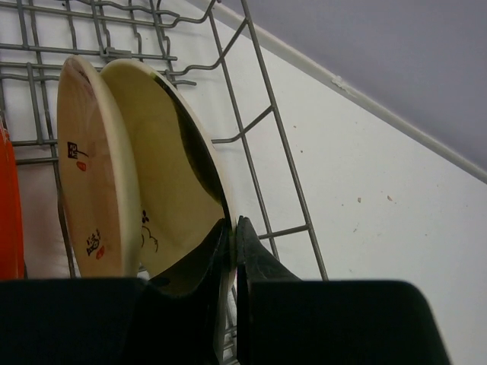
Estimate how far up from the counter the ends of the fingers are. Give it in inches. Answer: 5.3
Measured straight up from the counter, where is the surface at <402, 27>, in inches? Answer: 4.1
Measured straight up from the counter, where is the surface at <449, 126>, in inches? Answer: 1.3
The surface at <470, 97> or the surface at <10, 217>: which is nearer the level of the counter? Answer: surface at <470, 97>
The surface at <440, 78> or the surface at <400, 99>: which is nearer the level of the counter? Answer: surface at <400, 99>
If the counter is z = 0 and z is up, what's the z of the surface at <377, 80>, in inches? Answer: 1.1
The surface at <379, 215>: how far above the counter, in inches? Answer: 0.0
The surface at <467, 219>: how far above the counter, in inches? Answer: 0.0
